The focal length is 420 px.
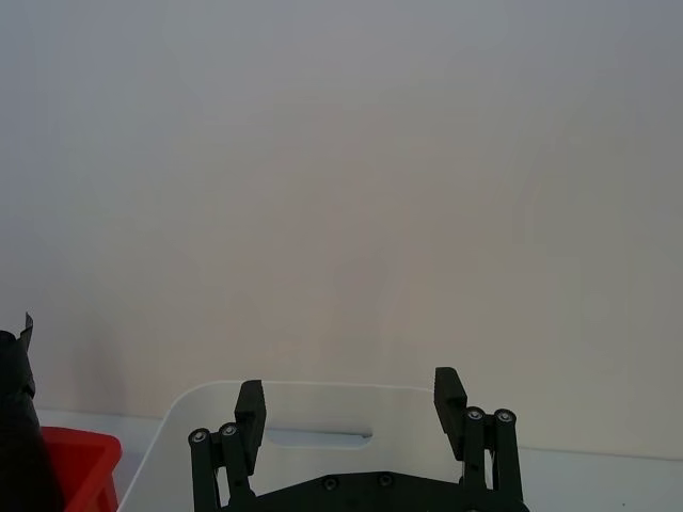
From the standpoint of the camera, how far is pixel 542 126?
28.1 centimetres

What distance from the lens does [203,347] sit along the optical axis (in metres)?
0.371

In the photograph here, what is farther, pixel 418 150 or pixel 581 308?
pixel 581 308

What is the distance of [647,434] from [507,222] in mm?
266

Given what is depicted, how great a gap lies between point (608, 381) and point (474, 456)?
0.320 m

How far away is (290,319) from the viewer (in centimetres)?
35.5

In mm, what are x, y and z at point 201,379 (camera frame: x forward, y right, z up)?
(387, -128, -114)

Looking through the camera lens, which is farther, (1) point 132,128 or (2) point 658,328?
(2) point 658,328

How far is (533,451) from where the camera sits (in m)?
0.401

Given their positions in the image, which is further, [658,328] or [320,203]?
[658,328]

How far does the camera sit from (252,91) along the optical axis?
28.1 centimetres

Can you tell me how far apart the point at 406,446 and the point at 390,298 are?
0.365 feet

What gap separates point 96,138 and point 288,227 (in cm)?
15.1

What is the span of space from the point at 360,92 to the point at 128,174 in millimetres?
179

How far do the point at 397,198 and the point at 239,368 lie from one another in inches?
8.21

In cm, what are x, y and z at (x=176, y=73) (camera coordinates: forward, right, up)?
(27.8, -10.8, 12.2)

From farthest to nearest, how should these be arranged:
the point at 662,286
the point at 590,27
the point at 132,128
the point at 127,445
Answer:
1. the point at 127,445
2. the point at 662,286
3. the point at 132,128
4. the point at 590,27

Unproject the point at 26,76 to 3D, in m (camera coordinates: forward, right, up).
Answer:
(0.283, -0.213, 0.122)

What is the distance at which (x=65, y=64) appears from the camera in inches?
10.97

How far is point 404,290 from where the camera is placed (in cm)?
33.9

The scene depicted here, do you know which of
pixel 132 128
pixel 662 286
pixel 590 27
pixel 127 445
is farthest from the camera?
pixel 127 445

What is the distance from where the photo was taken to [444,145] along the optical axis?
289mm

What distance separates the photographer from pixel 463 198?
11.99 inches
